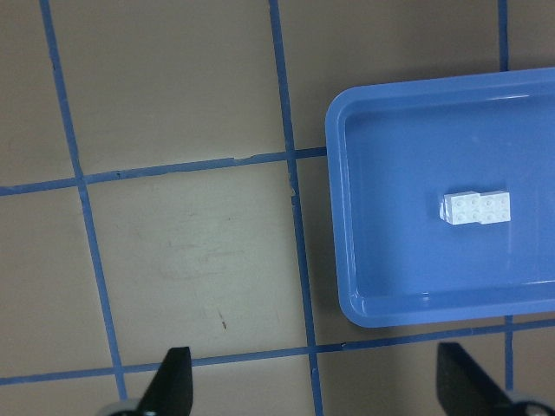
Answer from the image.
- depth of pixel (104,104): 45 cm
- pixel (75,319) to pixel (247,326) dist: 21 cm
- camera depth of pixel (175,384): 12 cm
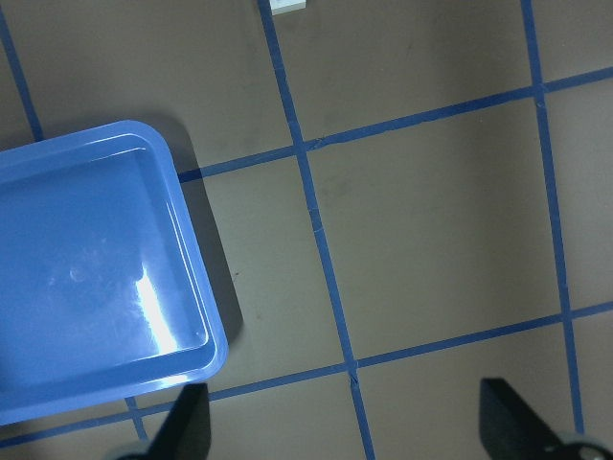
- depth of pixel (558,55): 42 cm
- pixel (123,322) to pixel (565,157) dist: 49 cm
- camera depth of pixel (172,107): 43 cm
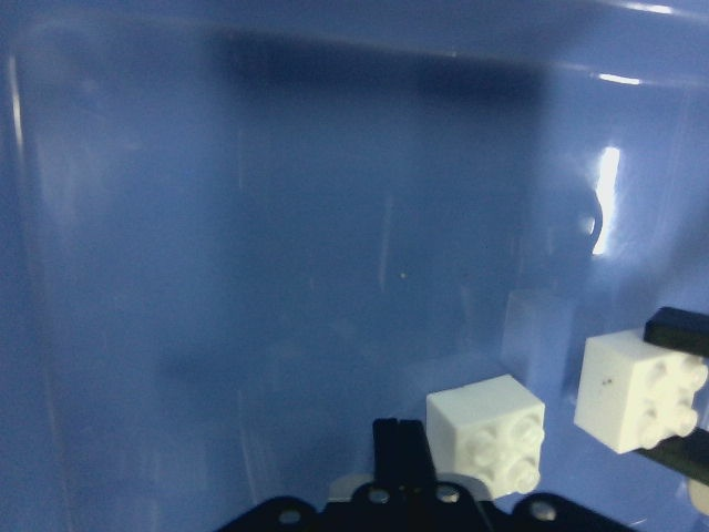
- depth of pixel (362,366): 16 cm
- pixel (566,30) to pixel (572,208) dist: 5 cm
- camera depth of pixel (637,306): 19 cm
